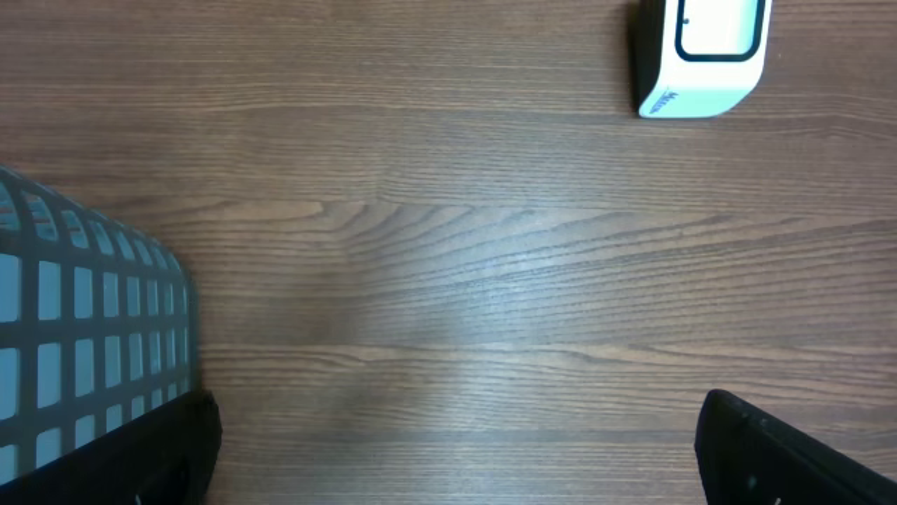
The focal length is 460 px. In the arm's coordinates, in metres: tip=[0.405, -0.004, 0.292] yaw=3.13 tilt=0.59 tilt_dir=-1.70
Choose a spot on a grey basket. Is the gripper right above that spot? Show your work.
Grey basket: pixel (98, 300)
Going straight down, the gripper lands at: (420, 339)
Error right in the image: about -0.169 m
Error up in the image: about 0.025 m
Image right, in the arm's axes = (cos(yaw), sin(yaw)) = (cos(3.13), sin(3.13)) = (-1.000, 0.012)
Image up, in the arm's axes = (-sin(yaw), cos(yaw)) = (-0.012, -1.000)
Move = error right * image right + error up * image up = -0.169 * (-1.000, 0.012) + 0.025 * (-0.012, -1.000) = (0.169, -0.027) m
New position = tip + move = (0.405, -0.004) + (0.169, -0.027) = (0.574, -0.031) m
Length of the move = sqrt(0.169^2 + (-0.027)^2) = 0.171 m
Lined up (within 0.02 m)? 0.171 >= 0.02, so no
